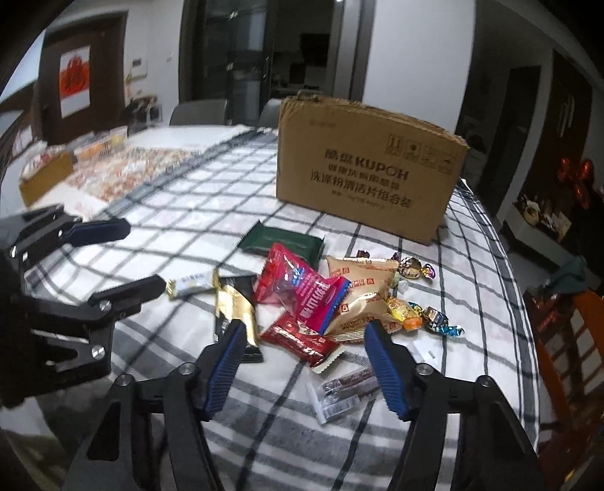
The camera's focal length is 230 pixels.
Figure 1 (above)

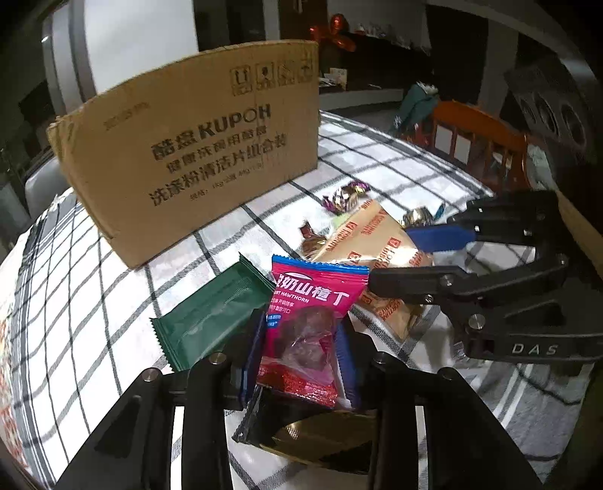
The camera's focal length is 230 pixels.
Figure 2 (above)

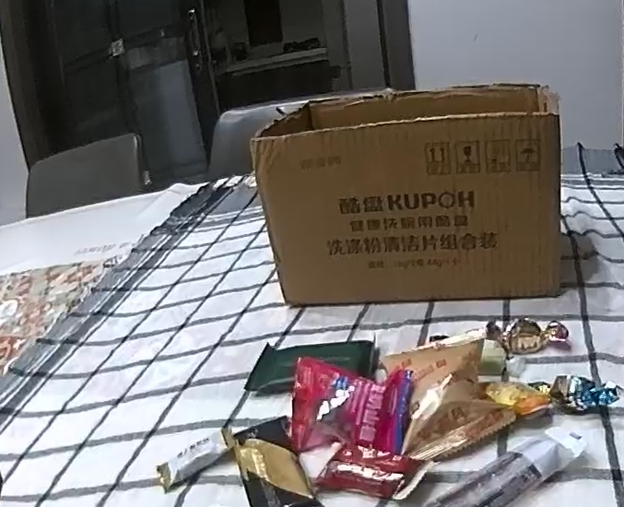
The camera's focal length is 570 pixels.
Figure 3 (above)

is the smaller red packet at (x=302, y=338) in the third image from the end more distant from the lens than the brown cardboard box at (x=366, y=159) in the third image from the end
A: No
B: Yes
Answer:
A
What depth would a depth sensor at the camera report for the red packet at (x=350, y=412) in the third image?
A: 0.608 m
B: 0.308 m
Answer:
B
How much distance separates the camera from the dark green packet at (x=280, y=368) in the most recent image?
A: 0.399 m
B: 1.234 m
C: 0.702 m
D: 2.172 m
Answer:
A
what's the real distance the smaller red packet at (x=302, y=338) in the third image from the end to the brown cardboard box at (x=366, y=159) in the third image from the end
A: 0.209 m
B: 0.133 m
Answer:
A
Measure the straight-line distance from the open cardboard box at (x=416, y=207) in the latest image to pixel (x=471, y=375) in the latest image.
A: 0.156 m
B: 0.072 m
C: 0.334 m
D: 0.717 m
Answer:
A
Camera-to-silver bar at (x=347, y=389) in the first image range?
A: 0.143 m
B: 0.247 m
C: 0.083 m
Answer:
A
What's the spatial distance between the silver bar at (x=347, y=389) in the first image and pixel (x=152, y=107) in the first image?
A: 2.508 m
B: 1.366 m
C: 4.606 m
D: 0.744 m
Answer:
A
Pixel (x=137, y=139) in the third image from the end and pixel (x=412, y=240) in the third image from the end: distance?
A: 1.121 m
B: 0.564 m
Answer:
A
